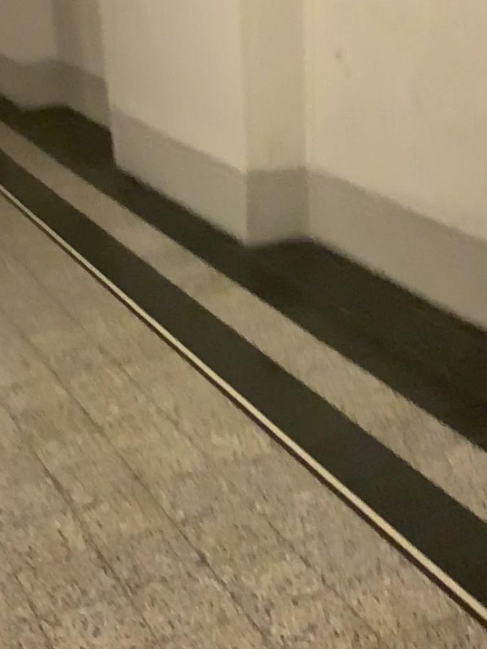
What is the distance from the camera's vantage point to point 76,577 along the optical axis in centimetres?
245

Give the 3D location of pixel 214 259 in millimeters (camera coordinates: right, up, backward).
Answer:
(-111, 247, -4315)

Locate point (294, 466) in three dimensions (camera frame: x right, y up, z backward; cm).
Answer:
(13, -36, -285)

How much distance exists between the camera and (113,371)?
11.3 feet

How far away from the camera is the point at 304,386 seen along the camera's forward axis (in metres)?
3.27

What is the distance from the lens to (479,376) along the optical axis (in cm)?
327

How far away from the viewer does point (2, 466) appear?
2918 millimetres

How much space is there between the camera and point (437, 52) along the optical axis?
3.60 meters

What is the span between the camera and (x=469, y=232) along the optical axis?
3.63 metres

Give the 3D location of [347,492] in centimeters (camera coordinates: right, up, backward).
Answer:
(25, -40, -271)

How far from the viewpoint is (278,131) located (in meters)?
4.50

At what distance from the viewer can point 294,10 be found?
4335 mm
